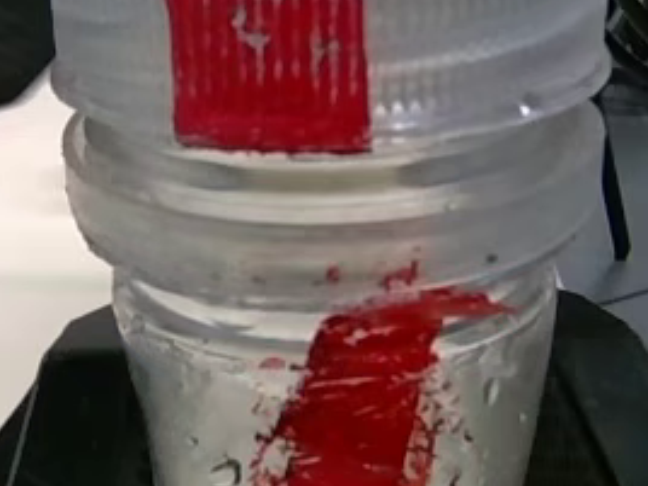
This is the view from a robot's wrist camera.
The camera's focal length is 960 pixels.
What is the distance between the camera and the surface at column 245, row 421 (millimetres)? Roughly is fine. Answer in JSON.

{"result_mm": 64}

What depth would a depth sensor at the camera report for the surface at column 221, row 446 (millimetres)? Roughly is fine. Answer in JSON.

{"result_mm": 65}

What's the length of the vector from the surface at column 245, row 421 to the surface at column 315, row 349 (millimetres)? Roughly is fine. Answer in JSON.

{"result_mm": 8}

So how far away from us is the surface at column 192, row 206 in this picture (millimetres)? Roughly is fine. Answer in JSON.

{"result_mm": 58}

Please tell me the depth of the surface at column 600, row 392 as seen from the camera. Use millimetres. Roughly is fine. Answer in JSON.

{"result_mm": 69}

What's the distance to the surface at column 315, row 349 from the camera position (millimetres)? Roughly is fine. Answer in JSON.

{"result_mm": 61}

